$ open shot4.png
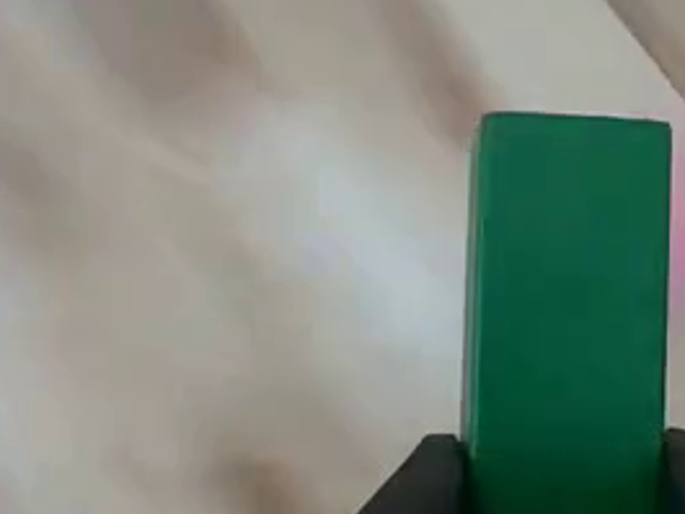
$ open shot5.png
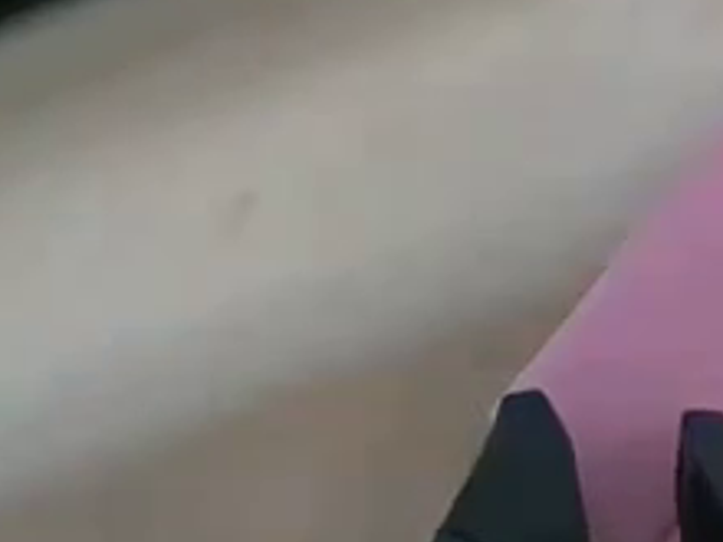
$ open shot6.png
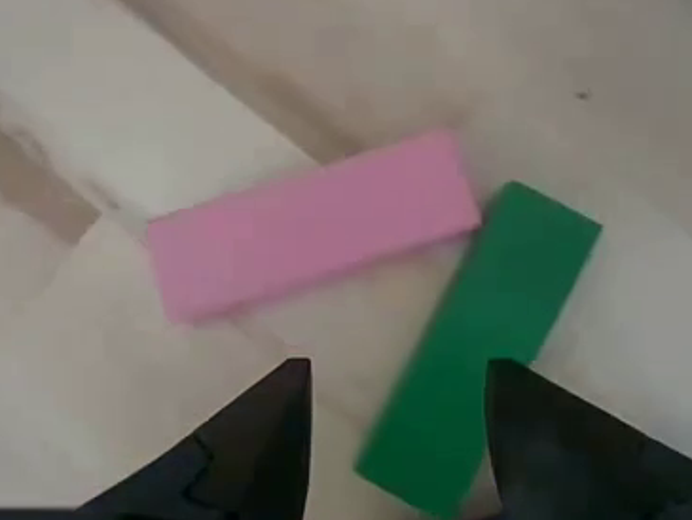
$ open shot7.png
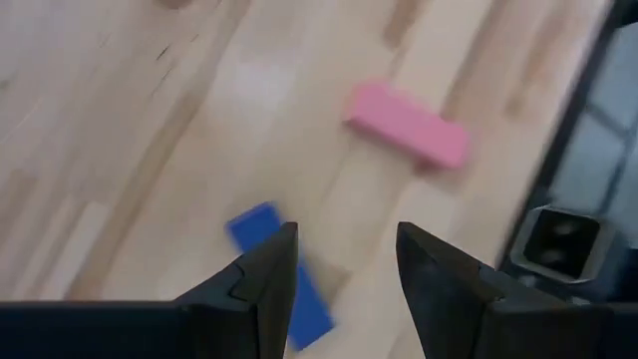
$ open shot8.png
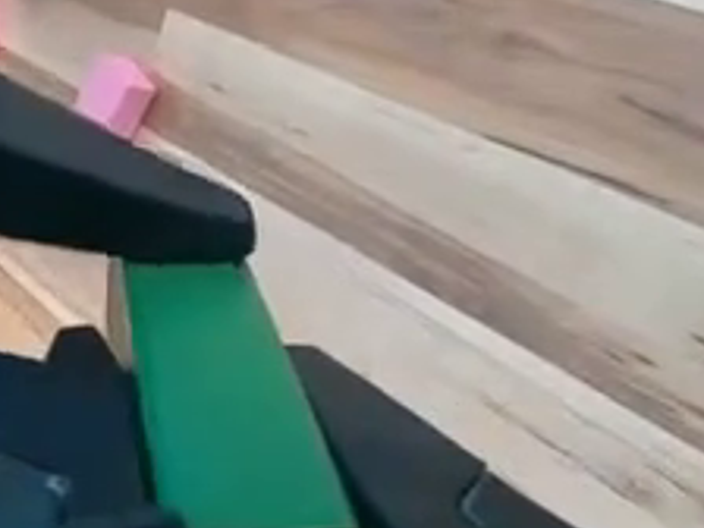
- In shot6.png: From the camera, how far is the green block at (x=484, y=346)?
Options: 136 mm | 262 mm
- 136 mm
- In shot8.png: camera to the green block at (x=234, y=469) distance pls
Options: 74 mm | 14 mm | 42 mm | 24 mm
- 74 mm
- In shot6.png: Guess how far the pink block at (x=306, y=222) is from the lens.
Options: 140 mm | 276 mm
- 140 mm
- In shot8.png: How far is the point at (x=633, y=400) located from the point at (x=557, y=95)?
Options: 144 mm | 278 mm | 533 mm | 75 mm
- 75 mm
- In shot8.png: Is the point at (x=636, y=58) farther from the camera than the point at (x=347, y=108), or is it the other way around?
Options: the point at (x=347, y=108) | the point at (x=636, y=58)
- the point at (x=347, y=108)
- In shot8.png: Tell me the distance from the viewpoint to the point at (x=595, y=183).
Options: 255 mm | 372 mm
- 255 mm
